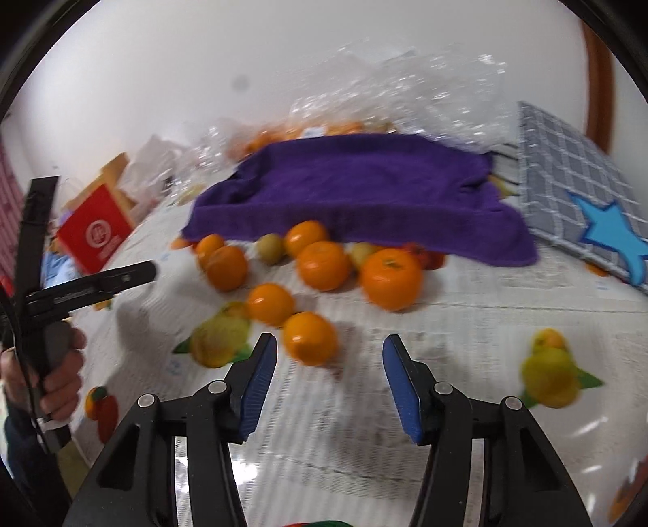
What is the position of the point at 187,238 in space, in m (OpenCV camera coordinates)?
(-0.181, -0.049, 0.280)

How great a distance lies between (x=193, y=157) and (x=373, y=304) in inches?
18.19

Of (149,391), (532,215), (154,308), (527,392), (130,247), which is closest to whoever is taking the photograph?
(527,392)

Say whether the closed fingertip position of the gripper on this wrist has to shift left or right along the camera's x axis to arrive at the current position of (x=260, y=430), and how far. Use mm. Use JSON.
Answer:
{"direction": "left", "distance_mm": 42}

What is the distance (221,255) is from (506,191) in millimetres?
334

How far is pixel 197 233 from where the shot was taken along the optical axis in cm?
28.0

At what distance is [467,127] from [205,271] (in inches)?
15.17

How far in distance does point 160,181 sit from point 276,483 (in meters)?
0.705

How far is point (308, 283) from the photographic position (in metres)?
0.183

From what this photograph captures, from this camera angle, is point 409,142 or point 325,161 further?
point 325,161

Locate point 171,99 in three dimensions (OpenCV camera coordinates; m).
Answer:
(-0.466, -0.525, 0.487)

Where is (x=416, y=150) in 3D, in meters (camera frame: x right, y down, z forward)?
(0.127, -0.182, 0.312)

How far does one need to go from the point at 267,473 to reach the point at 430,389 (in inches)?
4.23

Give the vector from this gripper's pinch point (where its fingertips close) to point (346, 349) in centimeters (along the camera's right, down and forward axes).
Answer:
(1.0, 1.1, 2.7)

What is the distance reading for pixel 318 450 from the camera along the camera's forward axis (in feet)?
0.374

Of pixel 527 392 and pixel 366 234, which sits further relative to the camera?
pixel 366 234

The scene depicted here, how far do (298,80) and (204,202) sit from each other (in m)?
0.383

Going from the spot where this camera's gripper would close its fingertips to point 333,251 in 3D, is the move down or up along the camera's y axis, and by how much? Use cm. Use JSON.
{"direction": "up", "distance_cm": 5.4}

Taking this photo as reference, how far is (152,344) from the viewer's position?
0.182 meters

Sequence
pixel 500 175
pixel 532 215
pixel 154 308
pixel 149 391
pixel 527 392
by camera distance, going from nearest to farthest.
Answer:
pixel 527 392 → pixel 149 391 → pixel 532 215 → pixel 154 308 → pixel 500 175

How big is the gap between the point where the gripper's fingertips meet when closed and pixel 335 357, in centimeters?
2.9

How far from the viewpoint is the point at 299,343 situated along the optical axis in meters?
0.139

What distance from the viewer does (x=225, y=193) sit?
0.300 metres

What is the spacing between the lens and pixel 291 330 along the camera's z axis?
14.4 cm

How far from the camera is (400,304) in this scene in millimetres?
156

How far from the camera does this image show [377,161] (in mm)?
326
